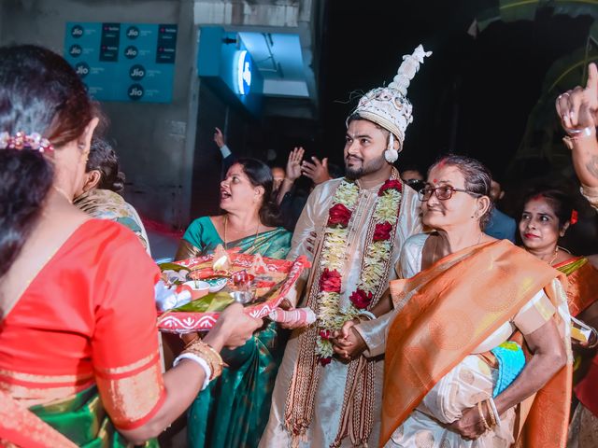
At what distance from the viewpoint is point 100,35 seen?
27.2 feet

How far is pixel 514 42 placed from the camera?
8148 millimetres

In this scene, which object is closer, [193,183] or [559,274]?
[559,274]

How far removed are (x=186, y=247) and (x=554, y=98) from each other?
662 centimetres

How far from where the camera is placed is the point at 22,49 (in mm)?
1153

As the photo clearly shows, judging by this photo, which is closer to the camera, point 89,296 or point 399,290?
point 89,296

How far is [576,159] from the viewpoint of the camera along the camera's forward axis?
7.56 ft

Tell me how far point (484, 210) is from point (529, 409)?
36.8 inches

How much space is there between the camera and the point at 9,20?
341 inches

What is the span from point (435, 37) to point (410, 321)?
786 cm

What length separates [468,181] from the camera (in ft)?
7.89

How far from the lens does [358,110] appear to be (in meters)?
3.24

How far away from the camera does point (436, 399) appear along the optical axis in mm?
2104

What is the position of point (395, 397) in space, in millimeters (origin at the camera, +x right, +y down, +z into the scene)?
(433, 777, 2250)

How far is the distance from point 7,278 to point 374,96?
2.59 m

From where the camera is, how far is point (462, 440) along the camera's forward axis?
2.16 meters

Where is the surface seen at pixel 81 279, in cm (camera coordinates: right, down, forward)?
(-49, 13, 113)

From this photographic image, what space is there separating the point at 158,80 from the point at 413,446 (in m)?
7.52

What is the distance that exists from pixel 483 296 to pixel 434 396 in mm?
469

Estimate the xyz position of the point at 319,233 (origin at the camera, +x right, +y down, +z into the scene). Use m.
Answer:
(0.13, 0.06, 3.19)

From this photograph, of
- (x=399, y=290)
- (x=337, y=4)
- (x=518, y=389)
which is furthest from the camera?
(x=337, y=4)

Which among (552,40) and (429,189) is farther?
(552,40)

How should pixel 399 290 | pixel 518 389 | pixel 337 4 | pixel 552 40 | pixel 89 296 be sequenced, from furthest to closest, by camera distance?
pixel 337 4, pixel 552 40, pixel 399 290, pixel 518 389, pixel 89 296
